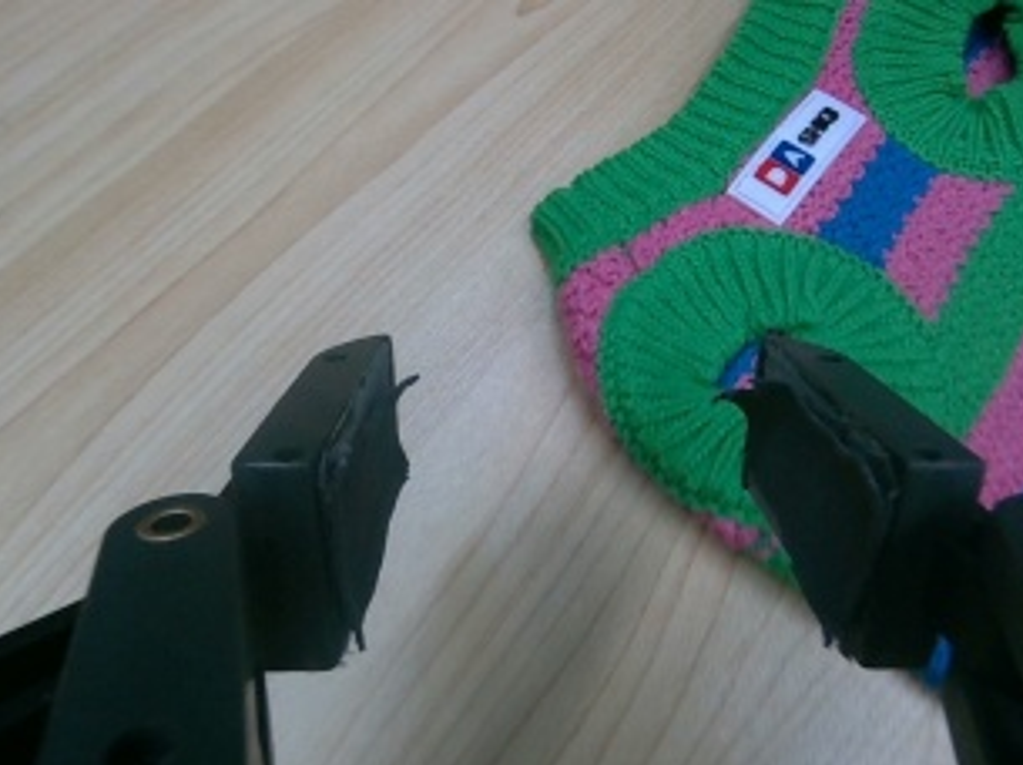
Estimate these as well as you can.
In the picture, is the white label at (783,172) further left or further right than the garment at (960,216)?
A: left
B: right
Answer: A
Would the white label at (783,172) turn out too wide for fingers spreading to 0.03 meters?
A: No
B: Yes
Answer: A
